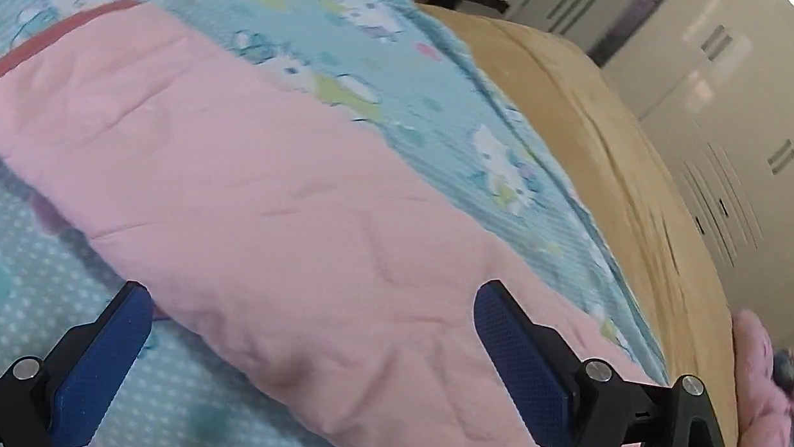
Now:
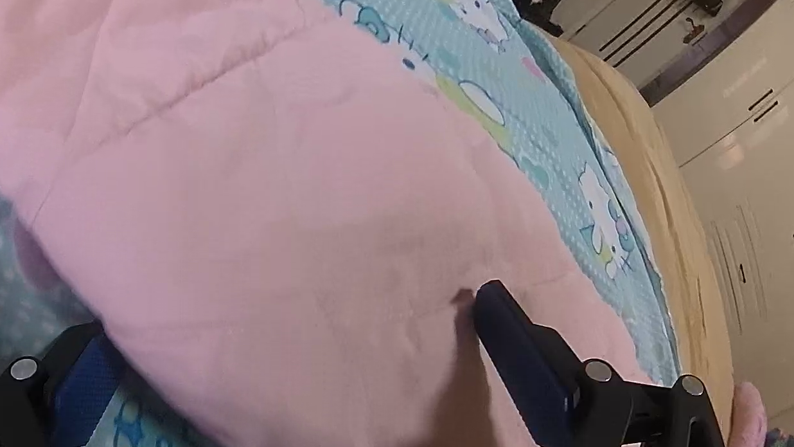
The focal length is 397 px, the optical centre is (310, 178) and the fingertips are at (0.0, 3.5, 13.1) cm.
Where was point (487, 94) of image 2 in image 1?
[364, 82]
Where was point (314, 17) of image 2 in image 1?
[203, 56]
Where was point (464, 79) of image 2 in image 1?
[342, 73]
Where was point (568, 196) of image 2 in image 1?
[451, 151]
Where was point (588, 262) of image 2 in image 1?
[478, 203]
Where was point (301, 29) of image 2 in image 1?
[192, 67]
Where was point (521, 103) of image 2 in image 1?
[403, 82]
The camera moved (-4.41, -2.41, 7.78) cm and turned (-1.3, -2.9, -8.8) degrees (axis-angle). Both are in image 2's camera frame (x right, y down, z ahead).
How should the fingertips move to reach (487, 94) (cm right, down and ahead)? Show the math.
Match in image 1: (364, 82)
Lens distortion: too large to triangulate
Depth ≈ 24.6 cm
Right of the camera ≈ 12.0 cm
Down from the camera ≈ -5.7 cm
Offset = (right, down, depth) - fingertips = (12.0, -5.7, 24.6) - (0.0, 3.5, 13.1) = (12.0, -9.2, 11.5) cm
Would the fingertips close on that exact spot? no
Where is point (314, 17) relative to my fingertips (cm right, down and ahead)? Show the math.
Match in image 1: (203, 56)
Lens distortion: too large to triangulate
Depth ≈ 14.4 cm
Right of the camera ≈ 0.1 cm
Down from the camera ≈ -6.2 cm
Offset = (right, down, depth) - fingertips = (0.1, -6.2, 14.4) - (0.0, 3.5, 13.1) = (0.1, -9.7, 1.3) cm
Would the fingertips close on that exact spot? no
